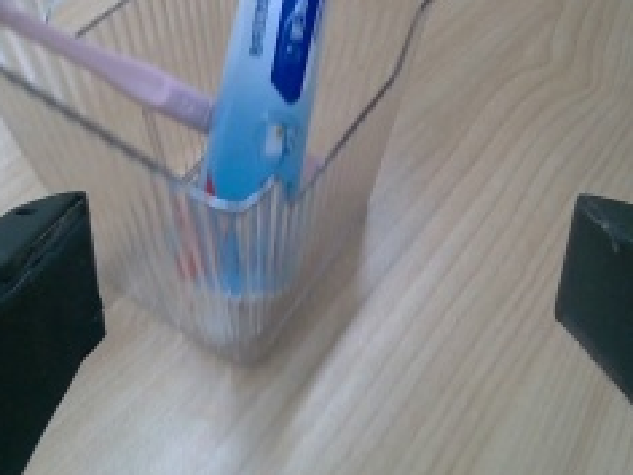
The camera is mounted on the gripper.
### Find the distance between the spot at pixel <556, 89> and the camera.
About 317 millimeters.

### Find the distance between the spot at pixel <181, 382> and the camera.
About 211 millimeters.

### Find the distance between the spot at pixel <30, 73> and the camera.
About 169 millimeters.

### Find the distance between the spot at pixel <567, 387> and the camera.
About 221 millimeters.

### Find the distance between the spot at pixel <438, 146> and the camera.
About 287 millimeters.

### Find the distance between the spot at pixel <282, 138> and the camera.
About 172 millimeters.

